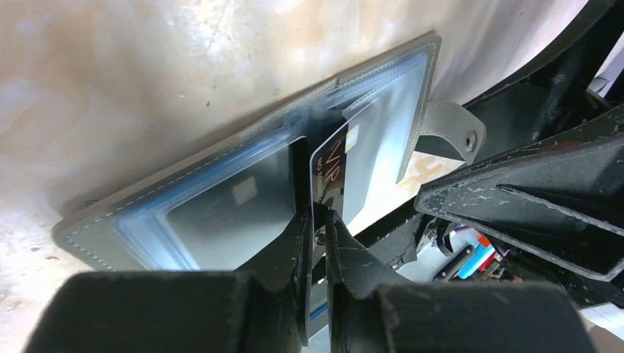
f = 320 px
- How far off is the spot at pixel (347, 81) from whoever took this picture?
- 4.9 inches
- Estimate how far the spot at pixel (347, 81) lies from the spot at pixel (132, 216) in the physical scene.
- 3.5 inches
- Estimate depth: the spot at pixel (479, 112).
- 6.9 inches
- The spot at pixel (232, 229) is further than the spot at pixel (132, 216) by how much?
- 1.3 inches
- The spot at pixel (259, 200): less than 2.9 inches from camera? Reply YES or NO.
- NO
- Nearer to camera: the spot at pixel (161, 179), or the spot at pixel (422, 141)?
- the spot at pixel (161, 179)
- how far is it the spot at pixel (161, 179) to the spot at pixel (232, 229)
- 1.6 inches
